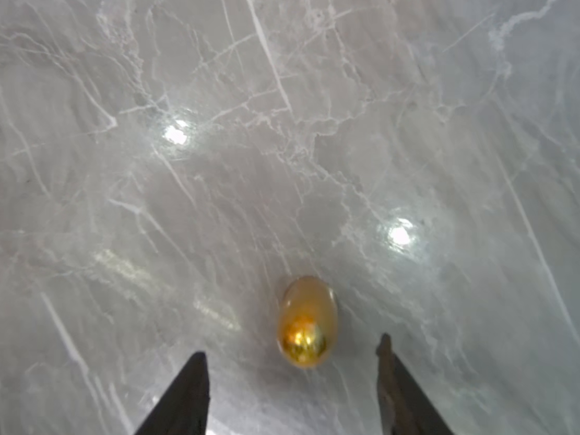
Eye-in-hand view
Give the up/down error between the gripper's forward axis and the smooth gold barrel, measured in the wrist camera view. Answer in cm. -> In the tool frame, the up-or-down offset from the tool line to the smooth gold barrel is 1.3 centimeters up.
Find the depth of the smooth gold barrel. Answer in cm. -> The camera is separated from the smooth gold barrel by 9.3 centimeters.
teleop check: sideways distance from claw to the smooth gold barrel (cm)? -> Lining my fingers up with the smooth gold barrel takes a sideways move of 0.4 centimeters right.
